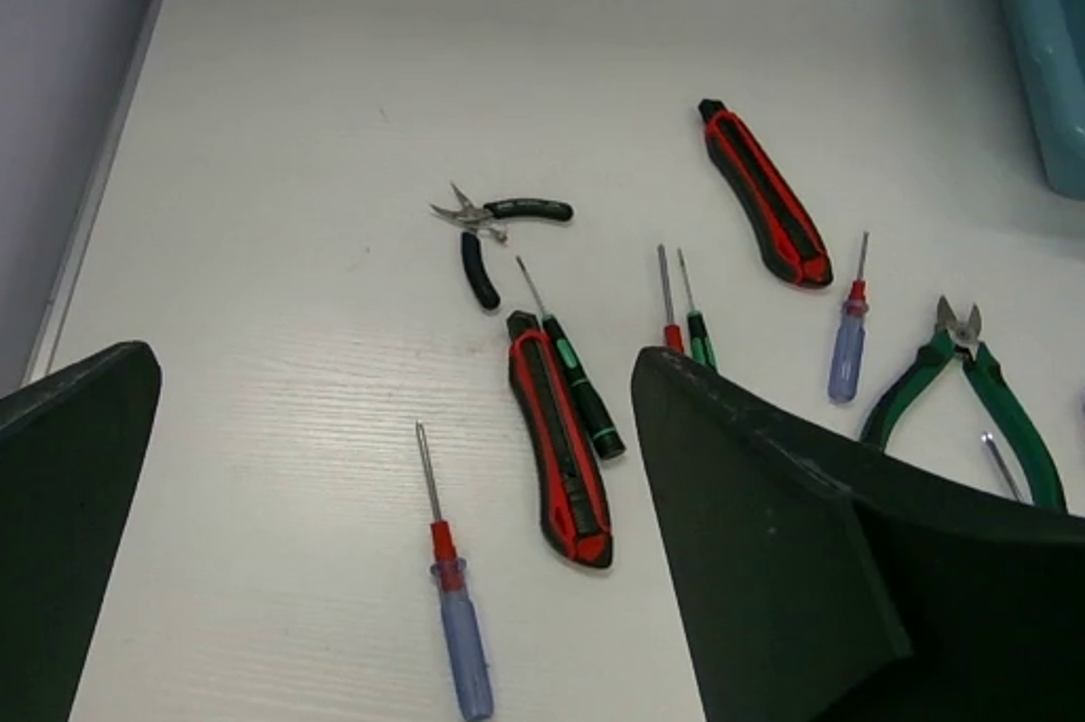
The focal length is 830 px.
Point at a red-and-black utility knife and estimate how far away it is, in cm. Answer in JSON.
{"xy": [792, 245], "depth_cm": 54.4}
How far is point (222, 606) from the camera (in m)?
0.463
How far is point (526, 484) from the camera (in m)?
0.492
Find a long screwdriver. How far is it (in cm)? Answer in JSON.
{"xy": [693, 324], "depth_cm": 53.1}
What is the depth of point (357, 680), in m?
0.445
